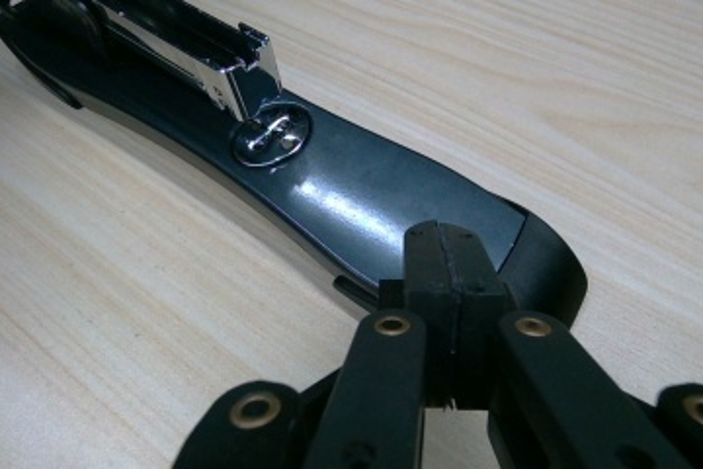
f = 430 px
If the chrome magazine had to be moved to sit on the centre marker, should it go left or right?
Right

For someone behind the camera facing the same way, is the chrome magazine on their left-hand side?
Yes

